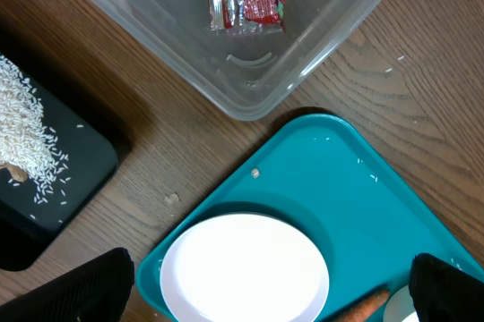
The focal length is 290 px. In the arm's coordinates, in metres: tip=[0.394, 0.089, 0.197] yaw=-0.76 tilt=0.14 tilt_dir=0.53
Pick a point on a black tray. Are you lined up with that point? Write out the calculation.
Black tray: pixel (19, 235)
Where the gripper would land: (263, 131)
Offset right in the picture ≈ -0.267 m
Offset up in the picture ≈ -0.117 m
Picture right, in the arm's axes = (cos(yaw), sin(yaw)) = (cos(-0.76), sin(-0.76)) = (0.725, -0.689)
Picture up, in the arm's axes = (-sin(yaw), cos(yaw)) = (0.689, 0.725)
Move = offset right × picture right + offset up × picture up = -0.267 × (0.725, -0.689) + (-0.117) × (0.689, 0.725) = (-0.274, 0.099) m
Goal = tip + move = (0.394, 0.089) + (-0.274, 0.099) = (0.120, 0.188) m
Distance to move = √((-0.274)² + 0.099²) = 0.291 m
Lined up (within 0.02 m)? 0.291 ≥ 0.02, so no
